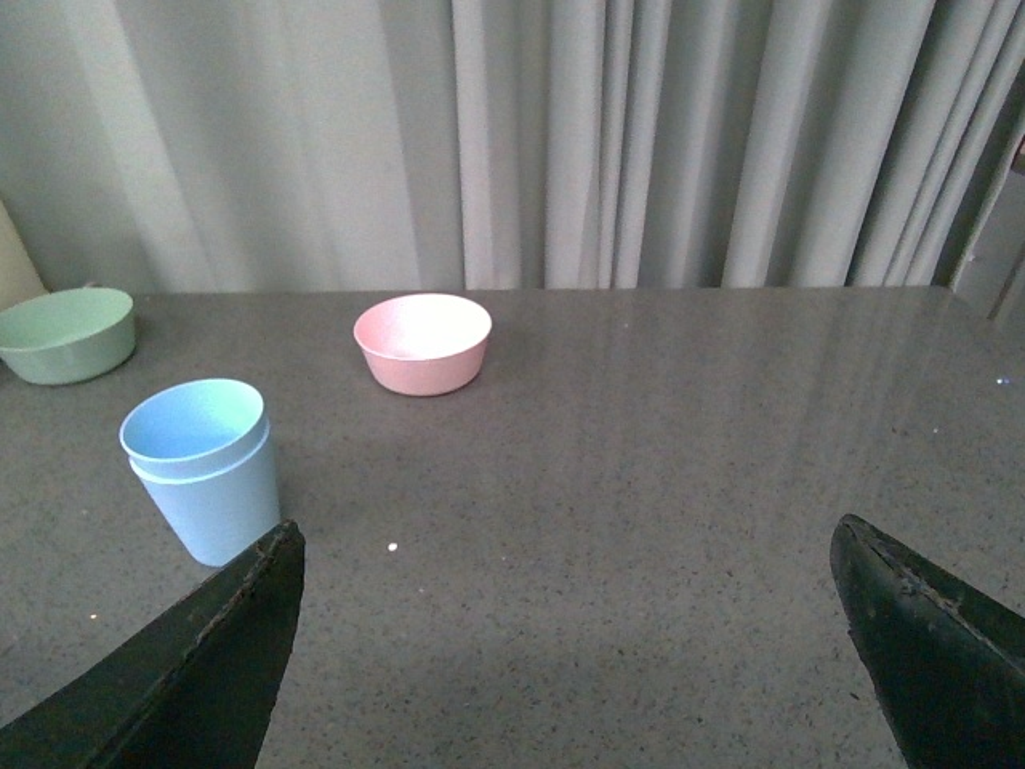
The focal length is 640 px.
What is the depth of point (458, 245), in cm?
71.2
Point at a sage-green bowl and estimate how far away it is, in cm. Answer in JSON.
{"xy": [69, 348], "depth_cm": 54.9}
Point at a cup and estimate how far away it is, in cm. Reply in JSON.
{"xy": [209, 425], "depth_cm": 40.1}
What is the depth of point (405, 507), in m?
0.435
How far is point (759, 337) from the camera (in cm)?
63.6
